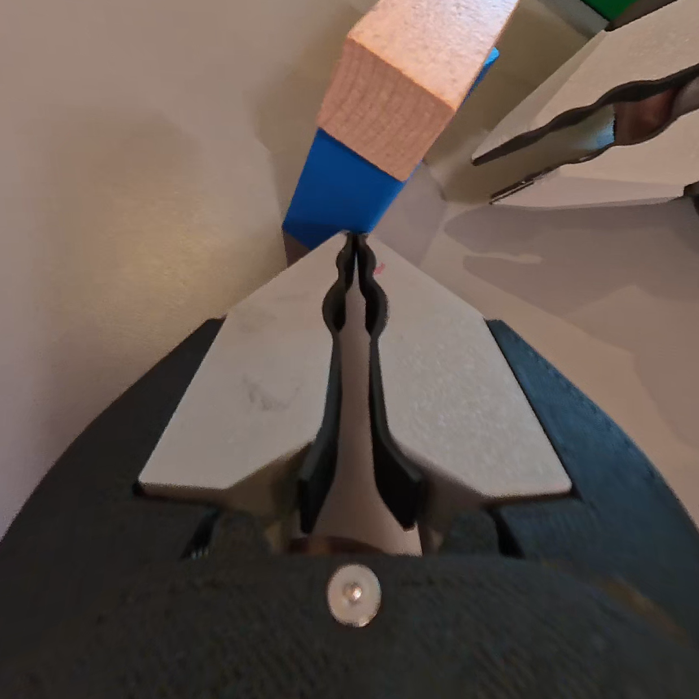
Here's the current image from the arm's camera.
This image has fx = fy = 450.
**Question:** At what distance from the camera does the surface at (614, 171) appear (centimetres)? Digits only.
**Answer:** 15.2

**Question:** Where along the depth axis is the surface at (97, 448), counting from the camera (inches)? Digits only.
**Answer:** 2.9

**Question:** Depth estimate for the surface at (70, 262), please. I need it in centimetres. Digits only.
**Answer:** 14.6

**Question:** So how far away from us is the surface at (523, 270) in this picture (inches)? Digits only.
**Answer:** 8.1

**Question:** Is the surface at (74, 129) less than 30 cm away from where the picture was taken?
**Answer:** yep

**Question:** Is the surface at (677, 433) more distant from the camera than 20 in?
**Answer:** nope

